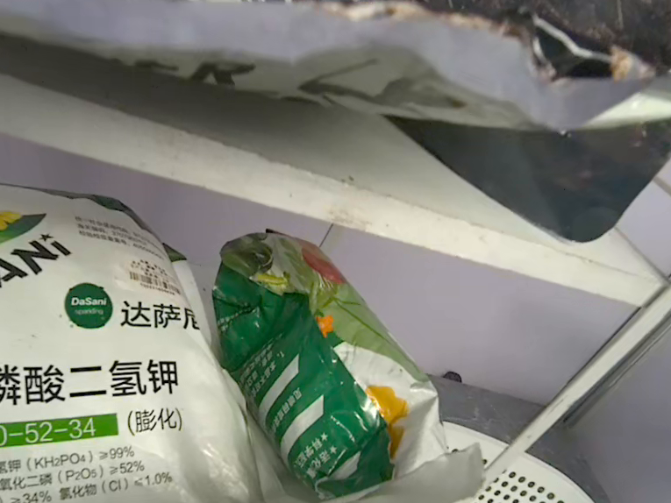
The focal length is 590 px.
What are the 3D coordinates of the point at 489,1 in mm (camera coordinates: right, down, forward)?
(42, -63, 177)

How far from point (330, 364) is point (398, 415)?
0.120ft

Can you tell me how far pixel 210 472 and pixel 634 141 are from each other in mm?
187

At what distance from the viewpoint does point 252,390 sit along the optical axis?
288 mm

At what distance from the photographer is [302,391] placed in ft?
0.862

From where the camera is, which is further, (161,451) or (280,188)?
(161,451)

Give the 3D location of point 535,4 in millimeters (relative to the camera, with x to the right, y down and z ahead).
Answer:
(53, -60, 173)

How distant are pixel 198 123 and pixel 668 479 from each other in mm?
846

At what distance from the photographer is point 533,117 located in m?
0.102

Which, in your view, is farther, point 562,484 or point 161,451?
point 562,484

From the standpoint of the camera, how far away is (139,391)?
228 millimetres

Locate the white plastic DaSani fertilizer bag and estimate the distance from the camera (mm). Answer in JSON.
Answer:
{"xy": [15, 401], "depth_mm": 199}

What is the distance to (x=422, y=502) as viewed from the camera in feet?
0.554

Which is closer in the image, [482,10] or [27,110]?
[27,110]

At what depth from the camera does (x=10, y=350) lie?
20.6 centimetres

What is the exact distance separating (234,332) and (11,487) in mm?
146

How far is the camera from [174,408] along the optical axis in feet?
0.772

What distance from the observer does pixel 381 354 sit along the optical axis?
0.866 ft
